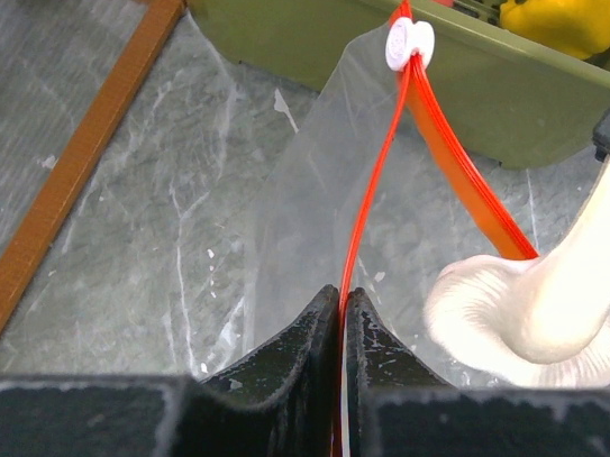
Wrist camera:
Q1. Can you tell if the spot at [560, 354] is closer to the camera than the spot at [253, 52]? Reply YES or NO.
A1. YES.

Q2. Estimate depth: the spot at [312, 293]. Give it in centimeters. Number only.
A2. 37.0

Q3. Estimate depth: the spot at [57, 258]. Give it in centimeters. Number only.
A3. 36.4

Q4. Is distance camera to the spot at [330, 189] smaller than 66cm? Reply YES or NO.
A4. YES.

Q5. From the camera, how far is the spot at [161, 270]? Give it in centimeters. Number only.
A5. 36.7

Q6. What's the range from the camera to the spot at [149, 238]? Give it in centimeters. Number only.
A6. 37.2

